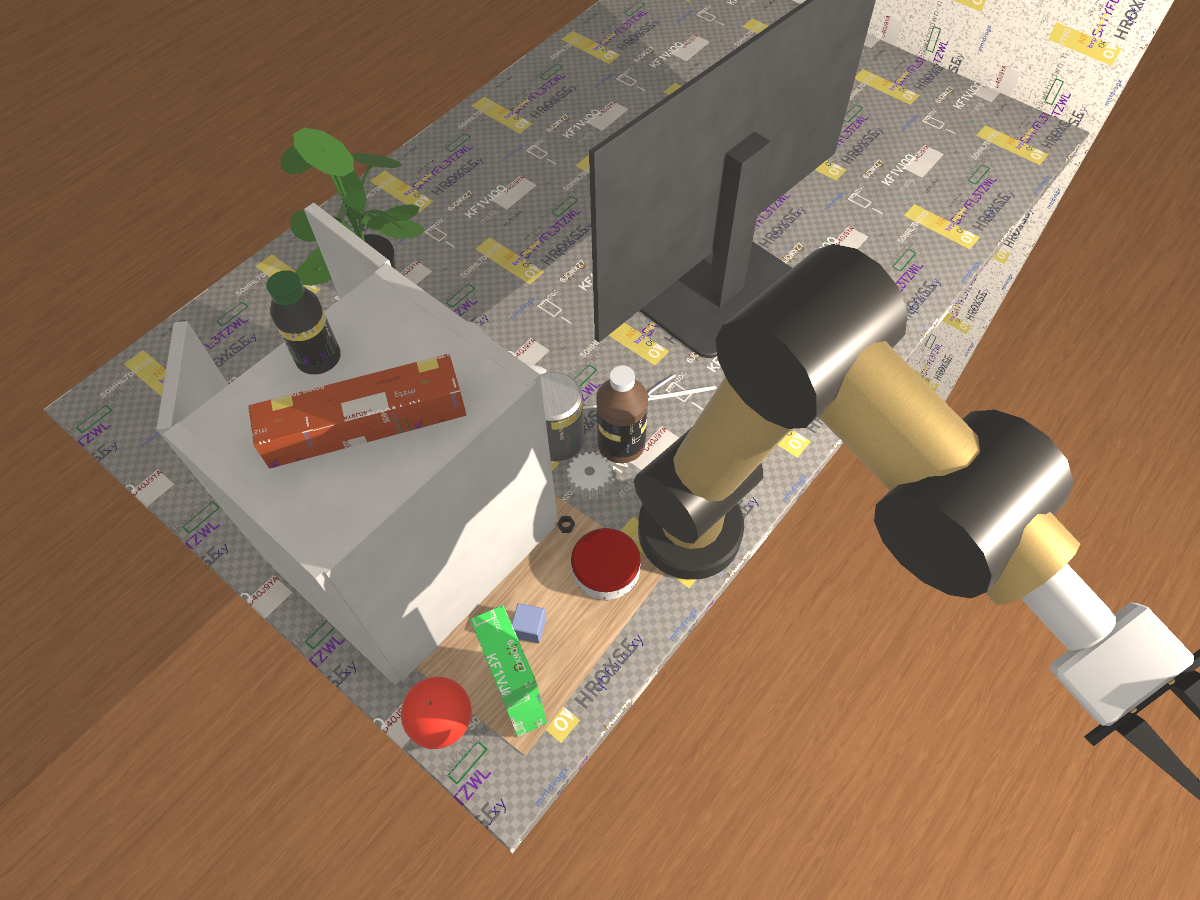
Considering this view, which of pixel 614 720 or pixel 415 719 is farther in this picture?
pixel 614 720

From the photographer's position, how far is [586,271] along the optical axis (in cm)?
136.9

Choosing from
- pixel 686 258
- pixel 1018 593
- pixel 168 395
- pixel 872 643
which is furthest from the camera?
pixel 872 643

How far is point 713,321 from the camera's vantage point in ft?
4.273

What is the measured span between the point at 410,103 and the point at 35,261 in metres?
1.206

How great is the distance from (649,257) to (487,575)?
441 mm

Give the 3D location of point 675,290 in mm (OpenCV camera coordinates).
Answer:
(113, -239, 1334)

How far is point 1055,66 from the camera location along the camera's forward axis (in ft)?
4.842

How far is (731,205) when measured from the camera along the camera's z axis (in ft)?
3.768

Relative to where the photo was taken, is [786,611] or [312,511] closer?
[312,511]

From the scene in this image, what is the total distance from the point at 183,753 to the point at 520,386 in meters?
1.427

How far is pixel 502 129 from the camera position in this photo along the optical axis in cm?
153.8

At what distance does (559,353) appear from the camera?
4.229 ft

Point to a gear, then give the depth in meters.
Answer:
(596, 474), 1.159 meters

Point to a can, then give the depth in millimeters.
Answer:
[605,563], 1080 millimeters

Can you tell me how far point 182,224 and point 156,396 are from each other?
1.594 metres

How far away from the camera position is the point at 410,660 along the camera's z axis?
102.7 cm

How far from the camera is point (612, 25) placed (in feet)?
5.523

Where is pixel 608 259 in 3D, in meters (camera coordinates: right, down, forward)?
(0.010, -0.224, 1.048)
